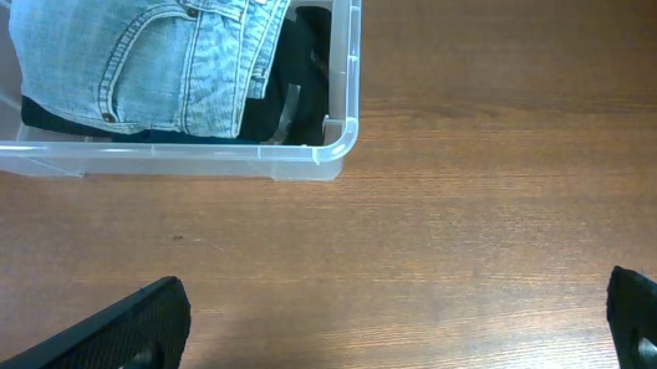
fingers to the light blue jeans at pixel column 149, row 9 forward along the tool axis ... 28.3 cm
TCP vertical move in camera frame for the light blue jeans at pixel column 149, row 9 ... up
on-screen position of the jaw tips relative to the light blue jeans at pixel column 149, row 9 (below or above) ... below
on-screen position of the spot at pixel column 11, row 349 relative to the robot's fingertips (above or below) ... below
